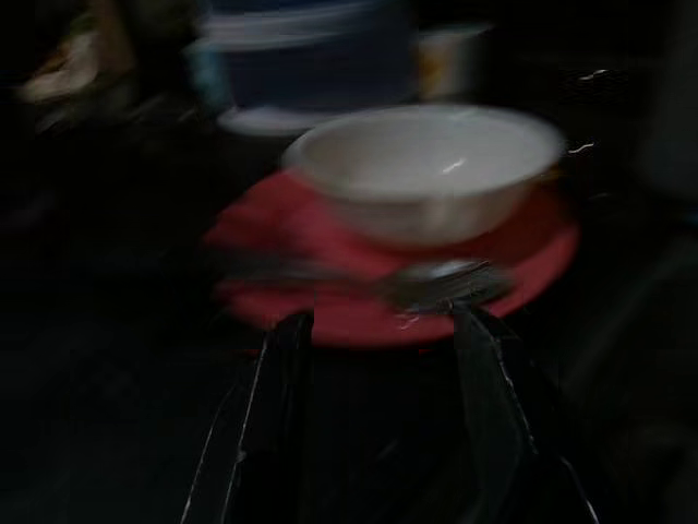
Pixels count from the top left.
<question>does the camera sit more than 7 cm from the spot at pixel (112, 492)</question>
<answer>Yes</answer>
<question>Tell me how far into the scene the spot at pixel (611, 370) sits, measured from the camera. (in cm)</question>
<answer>20.4 cm</answer>
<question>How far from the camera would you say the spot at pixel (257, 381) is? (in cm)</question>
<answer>7.5 cm</answer>
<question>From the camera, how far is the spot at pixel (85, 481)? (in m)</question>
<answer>0.152 m</answer>
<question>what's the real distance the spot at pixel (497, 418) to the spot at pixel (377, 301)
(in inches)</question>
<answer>5.5 in</answer>
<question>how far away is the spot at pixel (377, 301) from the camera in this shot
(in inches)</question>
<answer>8.4 in</answer>
